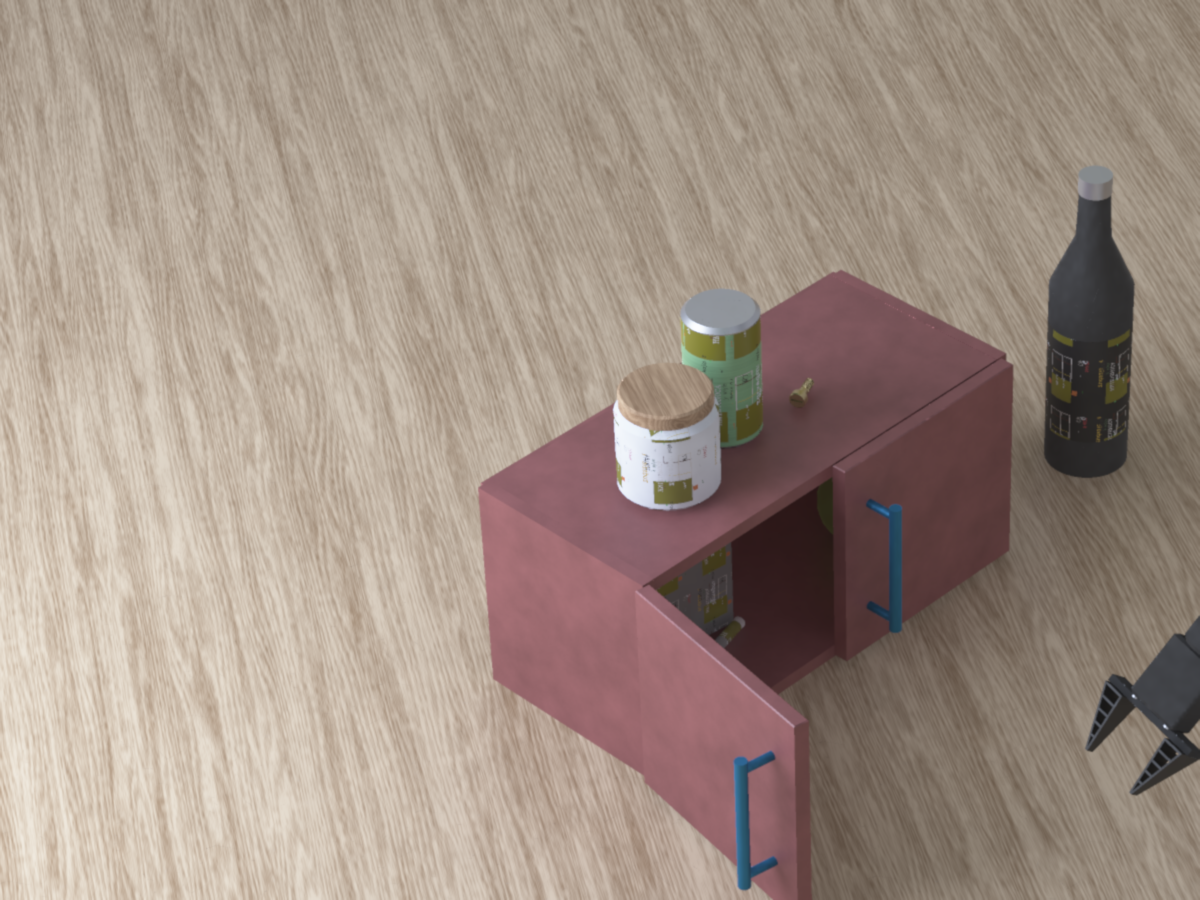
Operator: What is the direct line distance between the bolt seen at (801,394) and the can seen at (727,358)? Report lengths in feet. Return JSON.
Robot: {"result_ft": 0.4}
Operator: So how far away from us is the surface at (721,847) in this picture? Report lengths in feet. Return JSON.
Robot: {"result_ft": 10.1}
Operator: Could you estimate how far the bottle seen at (1089,342) is from the camera? Report lengths in feet. Return JSON.
Robot: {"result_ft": 11.1}
Operator: Depth to the can seen at (727,358), please. Report lengths in feet. Return JSON.
Robot: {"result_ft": 10.3}
Operator: Find the depth of the jar seen at (667,437). Report lengths in feet. Return JSON.
Robot: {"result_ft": 10.1}
